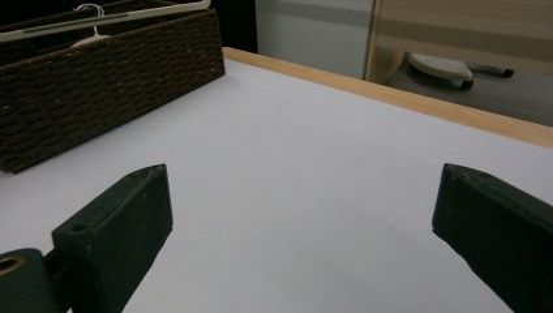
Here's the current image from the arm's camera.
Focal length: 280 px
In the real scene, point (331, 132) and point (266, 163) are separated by 107 millimetres, point to point.
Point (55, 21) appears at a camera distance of 526 millimetres.
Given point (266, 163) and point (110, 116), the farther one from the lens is point (110, 116).
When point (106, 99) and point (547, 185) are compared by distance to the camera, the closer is point (547, 185).
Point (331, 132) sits 393 millimetres from the camera.
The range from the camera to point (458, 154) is 341 millimetres.
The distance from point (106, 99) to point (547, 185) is 551 millimetres.
